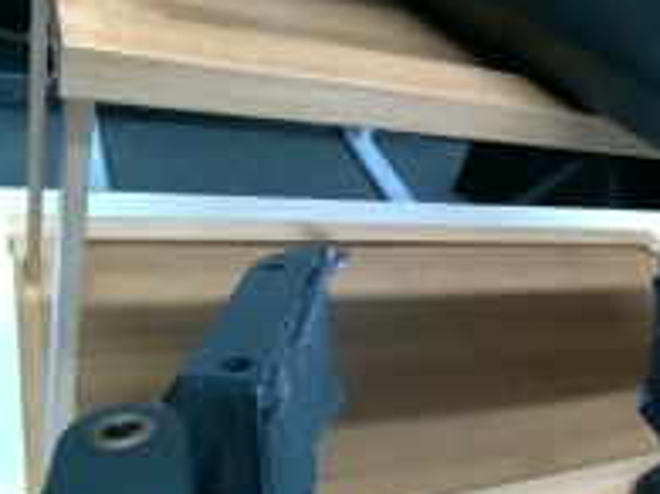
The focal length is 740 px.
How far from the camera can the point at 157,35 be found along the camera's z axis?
0.143 meters

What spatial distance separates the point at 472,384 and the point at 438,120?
0.778ft

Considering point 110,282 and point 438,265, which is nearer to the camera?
point 110,282

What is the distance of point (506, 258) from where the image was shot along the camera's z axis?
19.29 inches

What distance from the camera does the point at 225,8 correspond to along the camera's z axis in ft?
0.590

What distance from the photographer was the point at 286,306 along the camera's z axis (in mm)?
90

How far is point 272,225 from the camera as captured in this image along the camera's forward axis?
1.481 feet

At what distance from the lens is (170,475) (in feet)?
0.213

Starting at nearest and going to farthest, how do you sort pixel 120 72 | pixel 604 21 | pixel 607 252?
pixel 120 72 → pixel 604 21 → pixel 607 252

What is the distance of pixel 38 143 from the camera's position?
330 mm

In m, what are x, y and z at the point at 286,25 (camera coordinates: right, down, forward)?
(-0.010, -0.054, 0.183)

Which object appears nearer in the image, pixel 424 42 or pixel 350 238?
pixel 424 42

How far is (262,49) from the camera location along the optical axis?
0.501 feet

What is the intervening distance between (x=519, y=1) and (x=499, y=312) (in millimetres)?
275

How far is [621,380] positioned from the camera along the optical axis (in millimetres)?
404

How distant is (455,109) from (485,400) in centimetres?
23.5

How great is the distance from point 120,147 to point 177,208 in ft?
4.726

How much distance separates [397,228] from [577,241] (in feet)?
0.484

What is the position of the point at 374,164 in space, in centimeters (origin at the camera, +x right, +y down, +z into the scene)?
(13.0, -23.1, 207.2)

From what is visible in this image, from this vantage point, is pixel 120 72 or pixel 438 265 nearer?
pixel 120 72

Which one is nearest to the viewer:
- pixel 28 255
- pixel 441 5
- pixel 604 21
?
pixel 604 21

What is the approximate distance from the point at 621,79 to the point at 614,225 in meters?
0.506

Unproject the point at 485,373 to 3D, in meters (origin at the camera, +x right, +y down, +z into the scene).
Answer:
(0.083, 0.067, 0.382)
